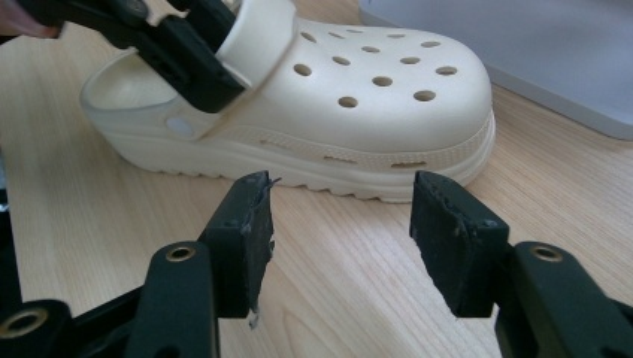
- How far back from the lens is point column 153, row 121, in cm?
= 18.9
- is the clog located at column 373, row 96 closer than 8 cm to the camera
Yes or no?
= No
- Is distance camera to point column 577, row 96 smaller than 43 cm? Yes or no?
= Yes
